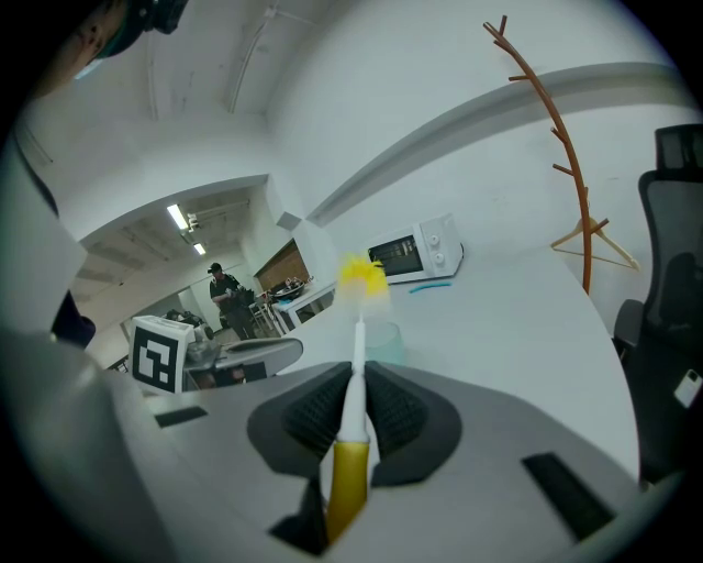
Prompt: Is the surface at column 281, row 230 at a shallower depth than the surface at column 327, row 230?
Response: No.

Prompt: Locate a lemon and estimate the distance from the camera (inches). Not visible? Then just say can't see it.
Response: can't see it

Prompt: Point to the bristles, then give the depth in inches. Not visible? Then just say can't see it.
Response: column 361, row 279, 7 inches

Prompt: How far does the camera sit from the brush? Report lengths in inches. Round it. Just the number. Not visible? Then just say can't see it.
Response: 4

